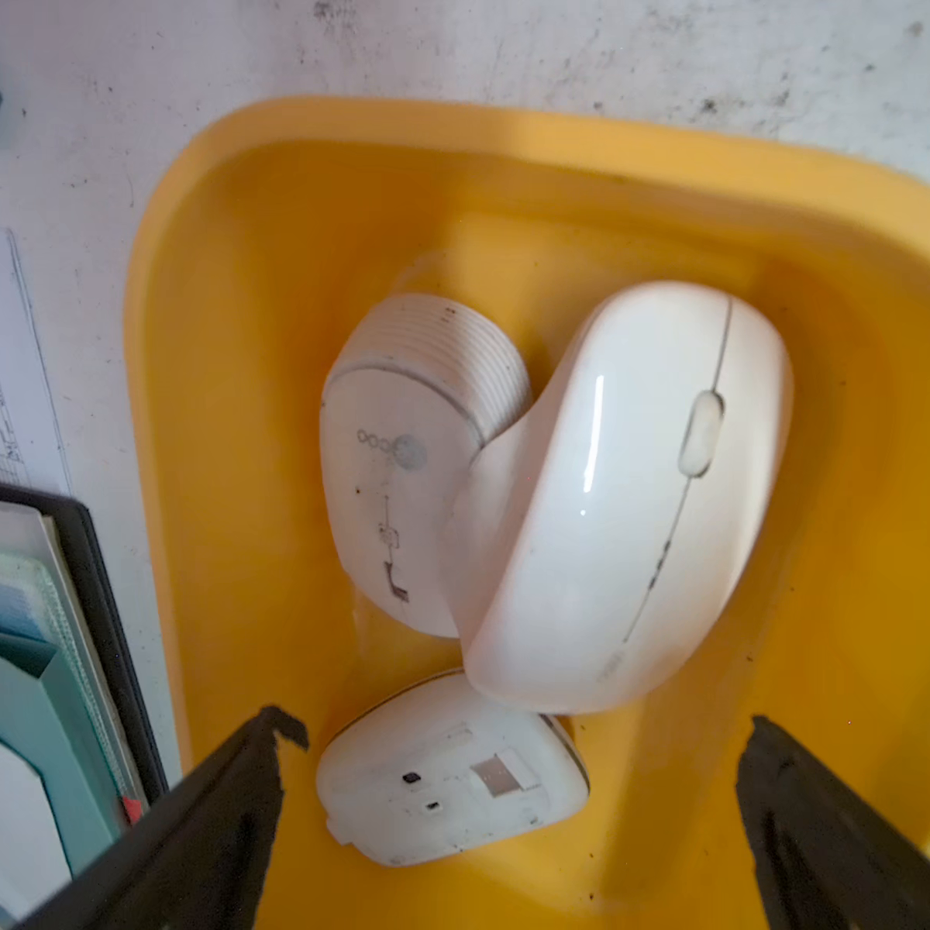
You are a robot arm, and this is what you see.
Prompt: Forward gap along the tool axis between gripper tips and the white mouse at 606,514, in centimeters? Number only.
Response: 1.9

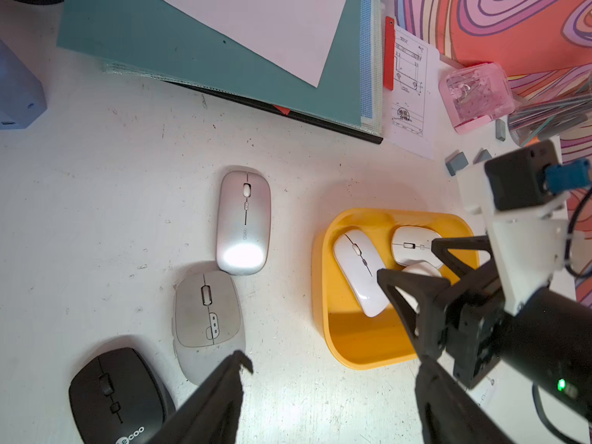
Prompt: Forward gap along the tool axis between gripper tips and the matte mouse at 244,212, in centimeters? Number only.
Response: 19.7

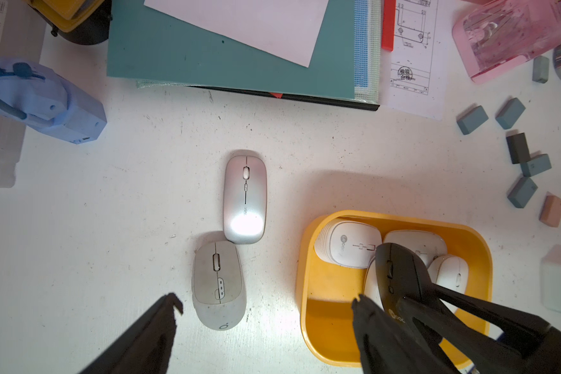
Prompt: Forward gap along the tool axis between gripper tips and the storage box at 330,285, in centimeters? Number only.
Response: 15.3

